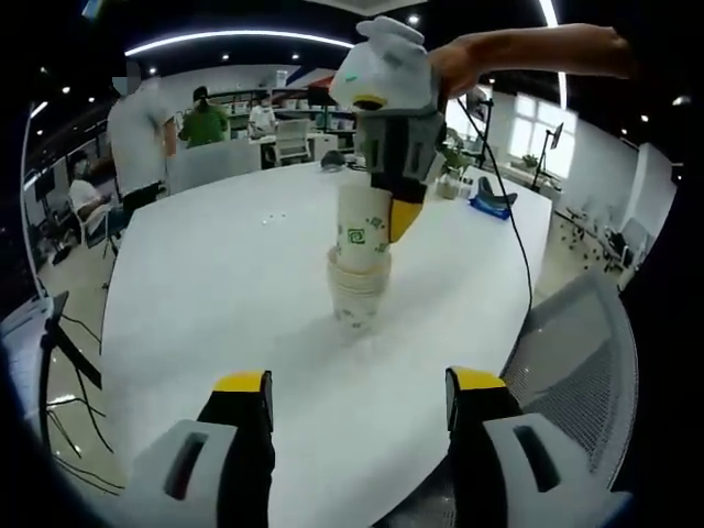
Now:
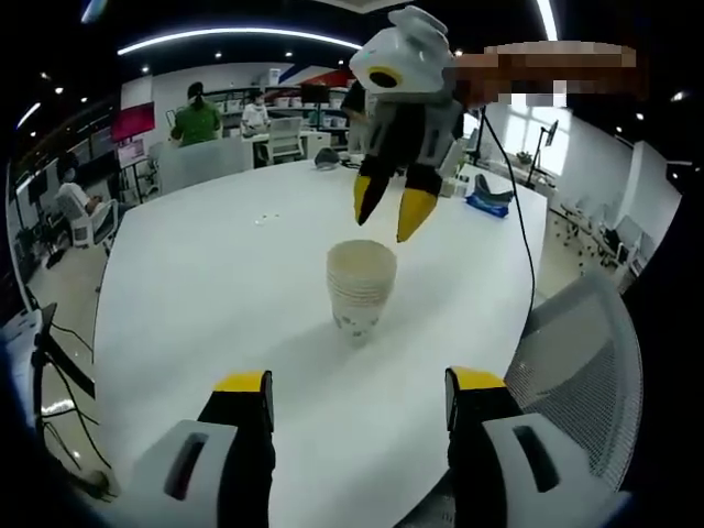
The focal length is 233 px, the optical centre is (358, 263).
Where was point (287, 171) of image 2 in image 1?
[294, 172]
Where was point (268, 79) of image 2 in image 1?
[276, 81]
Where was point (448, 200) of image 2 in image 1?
[451, 202]
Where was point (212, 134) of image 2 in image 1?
[219, 136]
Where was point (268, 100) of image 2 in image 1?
[276, 102]
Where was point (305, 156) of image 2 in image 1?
[312, 158]
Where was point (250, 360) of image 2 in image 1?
[253, 353]
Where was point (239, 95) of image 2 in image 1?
[246, 97]
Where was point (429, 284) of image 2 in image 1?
[429, 283]
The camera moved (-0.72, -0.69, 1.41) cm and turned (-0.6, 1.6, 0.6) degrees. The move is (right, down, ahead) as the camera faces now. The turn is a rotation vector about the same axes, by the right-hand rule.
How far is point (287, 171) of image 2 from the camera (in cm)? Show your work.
Match in image 1: (294, 172)
Lens distortion: too large to triangulate
Depth by eye ≈ 95.3 cm
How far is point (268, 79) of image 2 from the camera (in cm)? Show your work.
Match in image 1: (276, 81)
Lens distortion: too large to triangulate
Depth by eye ≈ 331.5 cm
